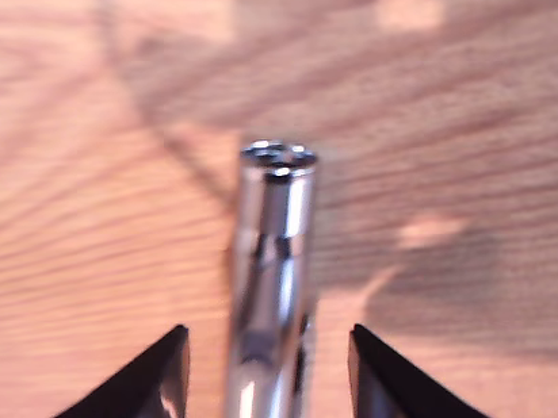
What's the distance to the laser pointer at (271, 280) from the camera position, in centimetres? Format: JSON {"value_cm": 12.7}
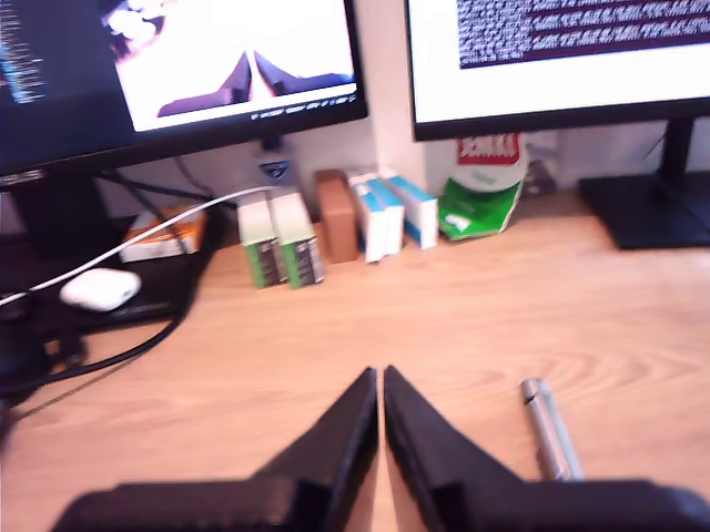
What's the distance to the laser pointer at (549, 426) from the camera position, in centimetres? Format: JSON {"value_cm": 27.9}
